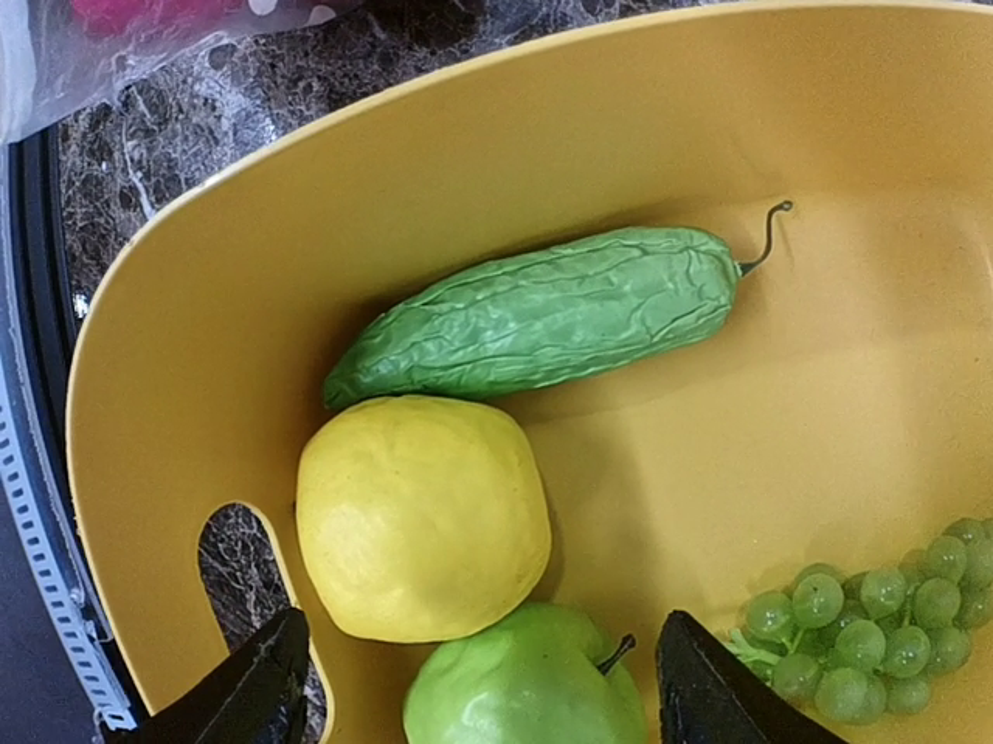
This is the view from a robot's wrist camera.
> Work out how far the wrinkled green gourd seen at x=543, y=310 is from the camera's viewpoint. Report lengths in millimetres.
roughly 144 mm
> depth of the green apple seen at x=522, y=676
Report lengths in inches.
roughly 5.1 in
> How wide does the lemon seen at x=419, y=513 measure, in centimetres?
roughly 6.7 cm
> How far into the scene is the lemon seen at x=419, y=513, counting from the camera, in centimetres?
roughly 12.1 cm
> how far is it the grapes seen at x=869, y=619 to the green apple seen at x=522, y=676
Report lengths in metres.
roughly 0.127 m
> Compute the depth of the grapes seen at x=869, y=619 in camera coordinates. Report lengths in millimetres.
roughly 139 mm
